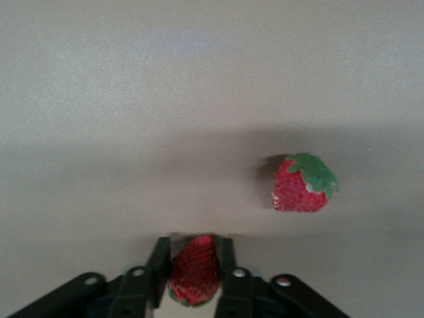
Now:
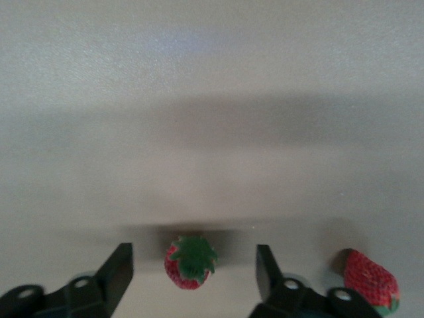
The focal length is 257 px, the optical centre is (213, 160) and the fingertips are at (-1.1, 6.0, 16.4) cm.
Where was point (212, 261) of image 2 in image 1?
[335, 178]
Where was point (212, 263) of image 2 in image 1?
[336, 179]
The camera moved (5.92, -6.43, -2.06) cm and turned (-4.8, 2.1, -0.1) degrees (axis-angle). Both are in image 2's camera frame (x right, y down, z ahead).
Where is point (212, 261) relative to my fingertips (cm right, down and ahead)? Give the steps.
Match in image 1: (335, 178)
Lens distortion: small
Corrected for the turn = (335, 178) rotated by (4.8, -2.1, 0.1) degrees = (323, 157)
Parallax in x = 323 - 212 = 111 px
Pixels from centre = 323 - 213 = 110 px
Depth = (focal length * move right - pixels from centre * move ahead) / parallax = (257 * 5.92 - 110 * (-2.06)) / 111 = (1521.44 - (-226.6)) / 111 = 1748.04 / 111 = 15.7 cm
Right of the camera = (x - centre x) * depth / focal length = (212 - 213) * 15.7 / 257 = -0.1 cm
Down from the camera = (y - centre y) * depth / focal length = (261 - 160) * 15.7 / 257 = 6.2 cm
From the fingertips = (right, down, depth) - fingertips = (-0.1, 6.2, 15.7) - (-1.1, 6.0, 16.4) = (1.0, 0.2, -0.7) cm
If I closed now, would that point be between the fingertips? yes
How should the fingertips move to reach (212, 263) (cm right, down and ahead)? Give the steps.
Match in image 1: (336, 179)
Lens distortion: small
Corrected for the turn = (336, 179) rotated by (4.8, -2.1, 0.1) degrees = (324, 157)
Parallax in x = 324 - 212 = 112 px
Pixels from centre = 324 - 213 = 111 px
Depth = (focal length * move right - pixels from centre * move ahead) / parallax = (257 * 5.92 - 111 * (-2.06)) / 112 = (1521.44 - (-228.66)) / 112 = 1750.1 / 112 = 15.6 cm
Right of the camera = (x - centre x) * depth / focal length = (212 - 213) * 15.6 / 257 = -0.1 cm
Down from the camera = (y - centre y) * depth / focal length = (263 - 160) * 15.6 / 257 = 6.3 cm
From the fingertips = (right, down, depth) - fingertips = (-0.1, 6.3, 15.6) - (-1.1, 6.0, 16.4) = (1.0, 0.3, -0.8) cm
If I closed now, would that point be between the fingertips? yes
